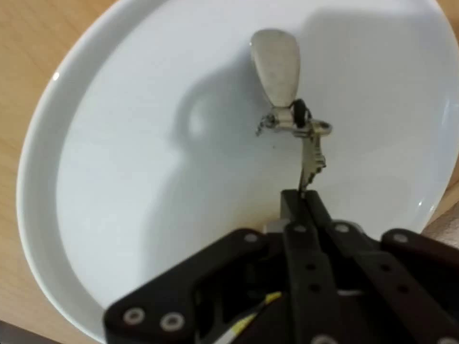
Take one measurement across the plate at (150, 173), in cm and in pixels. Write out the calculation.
Actual size ≈ 23.6 cm
Edges: (16, 203), (458, 50)
Size in pixels = √((458 - 16)² + (203 - 50)²) = 468 px
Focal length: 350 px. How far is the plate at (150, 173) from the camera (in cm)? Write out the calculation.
Depth = focal length × actual size / size in pixels = 350 × 23.6 / 468 = 17.6 cm
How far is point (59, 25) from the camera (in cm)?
13.9
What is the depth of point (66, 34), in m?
0.14
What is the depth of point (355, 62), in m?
0.19
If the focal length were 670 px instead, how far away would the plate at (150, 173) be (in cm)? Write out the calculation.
Depth = focal length × actual size / size in pixels = 670 × 23.6 / 468 = 33.8 cm
